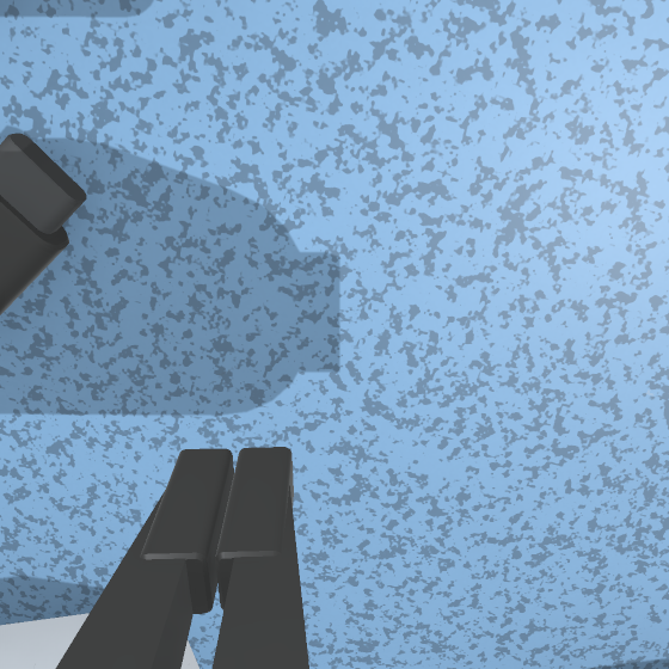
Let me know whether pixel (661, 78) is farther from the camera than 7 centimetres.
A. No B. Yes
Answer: B.
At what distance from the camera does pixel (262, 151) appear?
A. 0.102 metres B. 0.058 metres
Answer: A.
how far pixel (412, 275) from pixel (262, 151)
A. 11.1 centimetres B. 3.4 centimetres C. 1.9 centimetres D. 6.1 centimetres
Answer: B.
